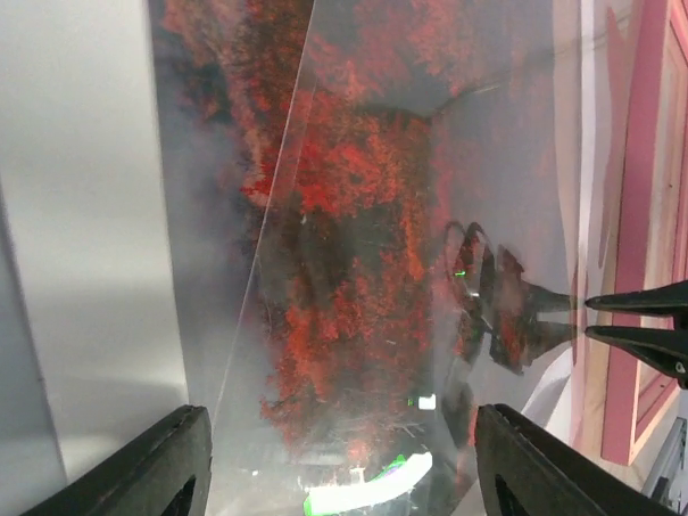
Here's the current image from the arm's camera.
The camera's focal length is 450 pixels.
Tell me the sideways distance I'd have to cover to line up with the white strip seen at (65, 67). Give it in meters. 0.045 m left
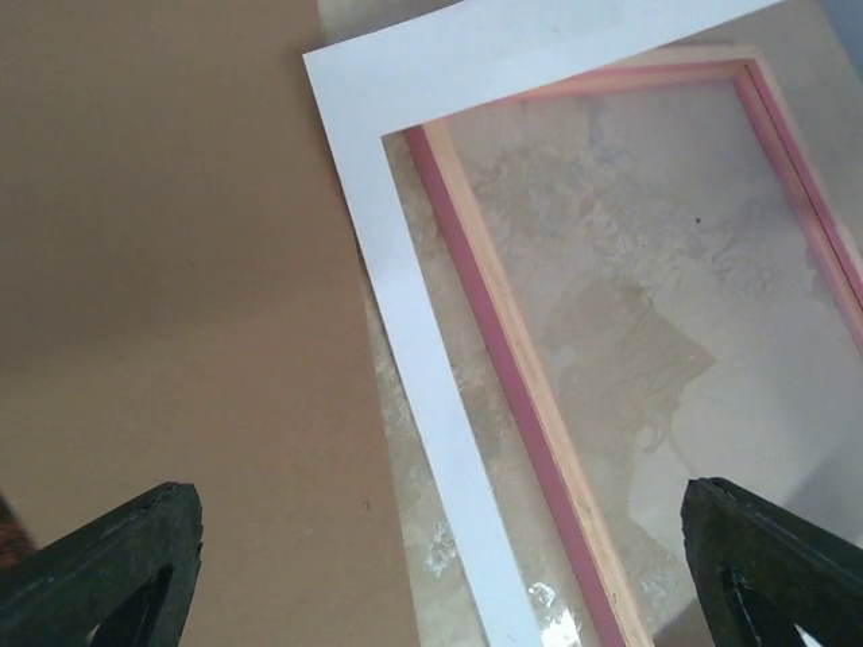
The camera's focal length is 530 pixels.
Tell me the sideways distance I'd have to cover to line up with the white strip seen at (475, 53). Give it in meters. 0.017 m right
